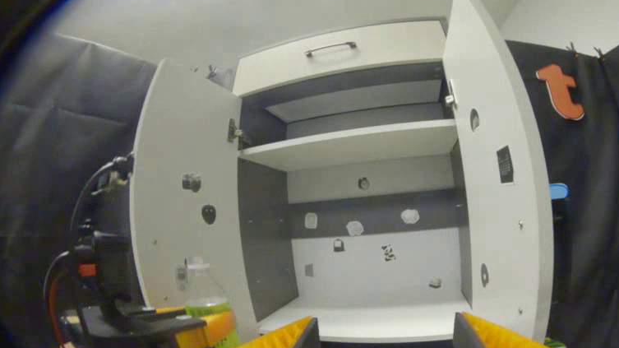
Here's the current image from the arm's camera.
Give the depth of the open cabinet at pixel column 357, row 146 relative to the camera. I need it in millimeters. 559 mm, roughly.
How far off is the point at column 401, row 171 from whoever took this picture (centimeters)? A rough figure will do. Somewhere near 67 cm.
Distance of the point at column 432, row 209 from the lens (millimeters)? It's 623 mm away.
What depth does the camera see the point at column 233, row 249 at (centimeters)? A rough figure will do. The camera is 51 cm from the point at column 233, row 249.
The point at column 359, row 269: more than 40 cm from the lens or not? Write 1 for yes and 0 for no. 1
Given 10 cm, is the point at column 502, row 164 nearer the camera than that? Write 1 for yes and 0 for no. 0
